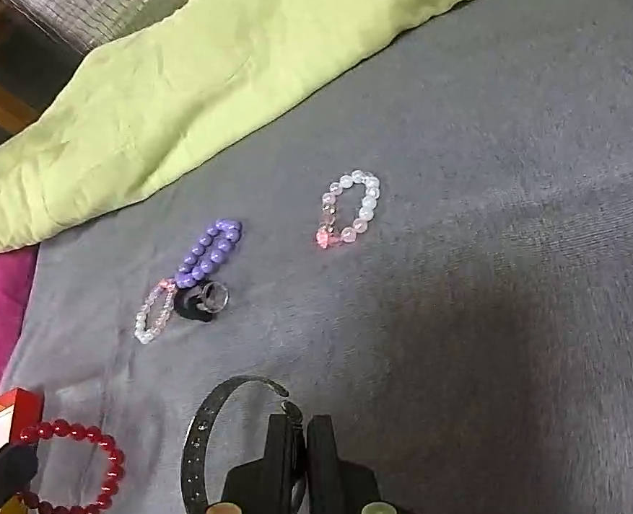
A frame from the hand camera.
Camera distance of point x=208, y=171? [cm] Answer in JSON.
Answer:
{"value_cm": 39.8}
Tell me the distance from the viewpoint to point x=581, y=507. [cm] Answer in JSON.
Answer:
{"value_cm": 10.9}
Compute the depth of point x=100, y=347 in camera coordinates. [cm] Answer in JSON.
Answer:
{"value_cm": 36.2}
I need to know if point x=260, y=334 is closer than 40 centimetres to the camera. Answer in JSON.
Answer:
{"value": true}
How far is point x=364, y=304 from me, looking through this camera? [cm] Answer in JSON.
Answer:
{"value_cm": 21.0}
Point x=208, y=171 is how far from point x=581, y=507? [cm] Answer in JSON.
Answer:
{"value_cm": 37.9}
